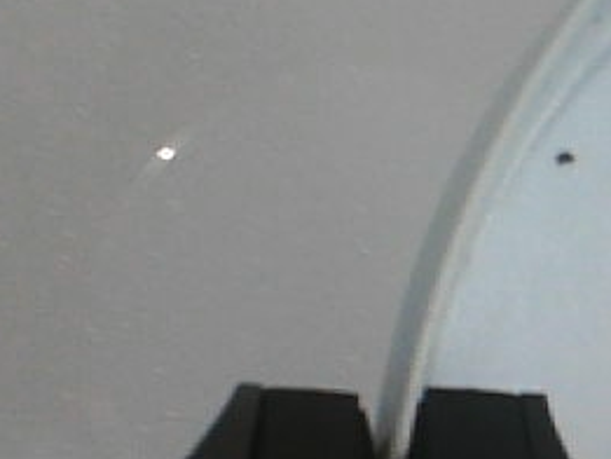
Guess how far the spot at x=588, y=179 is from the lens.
Looks like 13.8cm.
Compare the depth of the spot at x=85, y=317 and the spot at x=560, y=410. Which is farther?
Looks like the spot at x=85, y=317.
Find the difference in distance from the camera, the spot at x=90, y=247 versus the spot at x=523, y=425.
The spot at x=90, y=247 is farther by 12.2cm.
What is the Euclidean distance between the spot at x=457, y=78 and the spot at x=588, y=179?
Looks like 11.8cm.
